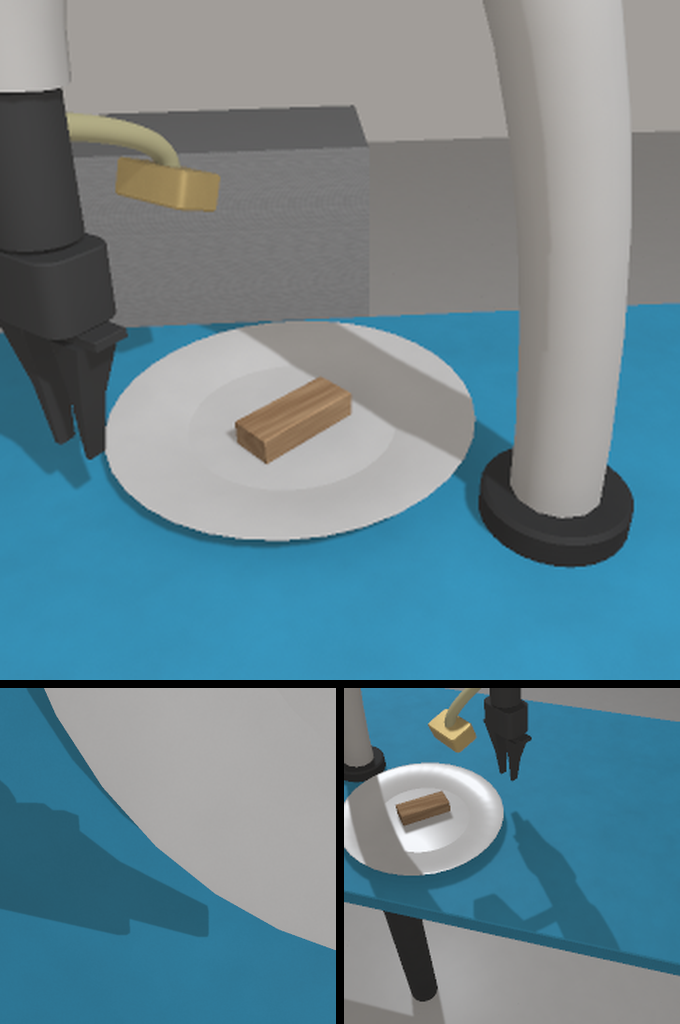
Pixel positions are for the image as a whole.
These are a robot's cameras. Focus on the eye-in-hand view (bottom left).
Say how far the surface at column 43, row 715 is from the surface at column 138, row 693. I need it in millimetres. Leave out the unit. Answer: 36
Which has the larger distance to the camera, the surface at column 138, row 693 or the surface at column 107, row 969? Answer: surface at column 107, row 969
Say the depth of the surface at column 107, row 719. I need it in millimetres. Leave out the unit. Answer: 156
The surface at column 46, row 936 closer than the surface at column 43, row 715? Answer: no
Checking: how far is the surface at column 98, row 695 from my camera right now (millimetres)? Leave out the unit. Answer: 155
